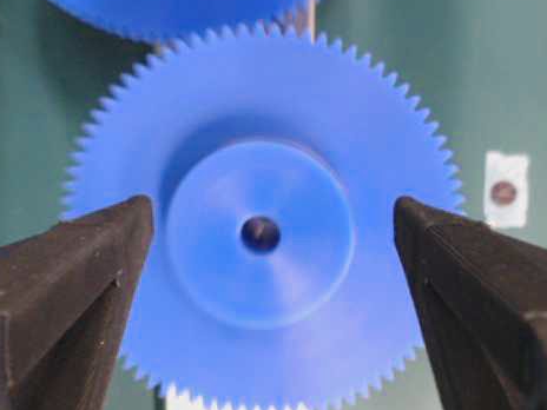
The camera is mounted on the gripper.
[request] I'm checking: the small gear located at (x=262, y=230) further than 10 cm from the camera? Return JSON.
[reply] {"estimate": true}
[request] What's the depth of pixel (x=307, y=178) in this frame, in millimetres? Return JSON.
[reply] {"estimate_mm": 242}
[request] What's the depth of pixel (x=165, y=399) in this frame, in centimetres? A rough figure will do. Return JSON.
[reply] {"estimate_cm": 32}
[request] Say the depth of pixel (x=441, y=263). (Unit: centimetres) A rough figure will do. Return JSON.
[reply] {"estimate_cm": 13}
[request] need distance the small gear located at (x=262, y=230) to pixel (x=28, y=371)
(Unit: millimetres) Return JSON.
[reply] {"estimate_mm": 151}
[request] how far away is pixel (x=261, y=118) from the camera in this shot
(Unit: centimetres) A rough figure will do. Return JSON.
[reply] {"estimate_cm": 25}
